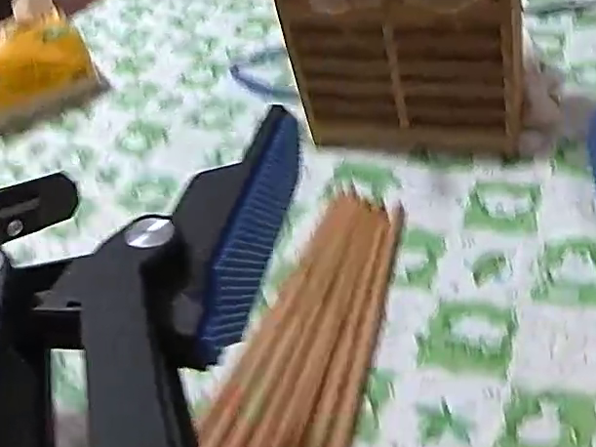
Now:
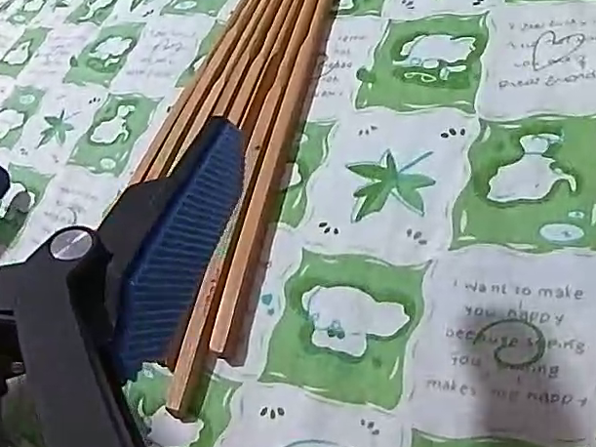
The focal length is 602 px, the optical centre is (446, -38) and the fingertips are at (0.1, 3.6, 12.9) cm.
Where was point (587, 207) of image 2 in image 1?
out of view
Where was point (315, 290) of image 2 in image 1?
out of view
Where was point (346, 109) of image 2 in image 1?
[408, 365]
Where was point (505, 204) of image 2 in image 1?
[528, 445]
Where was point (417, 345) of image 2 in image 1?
out of view
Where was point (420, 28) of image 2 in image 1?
[464, 309]
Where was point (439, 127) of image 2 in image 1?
[481, 388]
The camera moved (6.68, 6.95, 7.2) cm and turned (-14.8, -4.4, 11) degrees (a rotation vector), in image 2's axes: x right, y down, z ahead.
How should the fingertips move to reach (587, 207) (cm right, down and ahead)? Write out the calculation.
Match in image 1: out of view, so can't triangulate
Estimated depth ≈ 14.7 cm
Right of the camera ≈ 3.7 cm
Down from the camera ≈ 6.5 cm
From the fingertips = (right, down, depth) − fingertips = (3.7, 6.5, 14.7) − (0.1, 3.6, 12.9) = (3.6, 2.9, 1.8) cm
Is that point where the fingertips would close? no
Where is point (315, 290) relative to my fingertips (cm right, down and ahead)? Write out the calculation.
Match in image 1: out of view, so can't triangulate
Estimated depth ≈ 15.0 cm
Right of the camera ≈ -3.7 cm
Down from the camera ≈ 9.3 cm
From the fingertips = (right, down, depth) − fingertips = (-3.7, 9.3, 15.0) − (0.1, 3.6, 12.9) = (-3.8, 5.7, 2.1) cm
Is that point where the fingertips would close? no
